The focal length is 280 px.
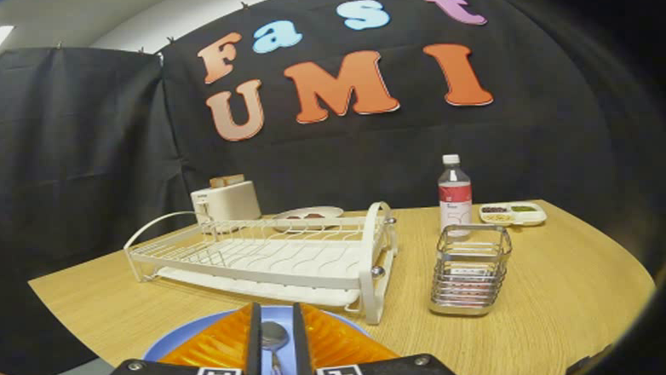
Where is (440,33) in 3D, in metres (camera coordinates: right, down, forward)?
(0.376, -0.552, 0.706)

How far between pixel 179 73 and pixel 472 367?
147.5 cm

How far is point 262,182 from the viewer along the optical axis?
40.03 inches

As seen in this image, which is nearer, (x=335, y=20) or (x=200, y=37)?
(x=335, y=20)

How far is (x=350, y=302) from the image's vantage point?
303 mm

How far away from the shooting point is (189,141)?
1122mm

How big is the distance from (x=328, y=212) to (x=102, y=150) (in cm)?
93.2

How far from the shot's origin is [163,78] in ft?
3.689

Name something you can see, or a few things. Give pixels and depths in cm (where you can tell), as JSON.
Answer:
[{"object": "blue plate", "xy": [176, 343]}, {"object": "toaster", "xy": [226, 199], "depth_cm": 72.5}, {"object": "wooden counter", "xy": [564, 302]}, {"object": "bottle", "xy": [454, 193], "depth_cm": 47.3}, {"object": "metal spoon", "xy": [276, 358]}, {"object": "empty white dish rack", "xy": [274, 256], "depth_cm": 49.4}]

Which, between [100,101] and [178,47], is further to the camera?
[178,47]

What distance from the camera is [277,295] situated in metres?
0.333

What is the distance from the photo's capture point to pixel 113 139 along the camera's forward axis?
880 millimetres

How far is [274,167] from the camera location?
3.240ft

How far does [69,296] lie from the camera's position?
0.327m

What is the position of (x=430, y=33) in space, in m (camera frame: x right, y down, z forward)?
(0.344, -0.552, 0.718)

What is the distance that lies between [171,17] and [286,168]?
1319 millimetres

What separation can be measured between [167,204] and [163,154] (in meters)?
0.271
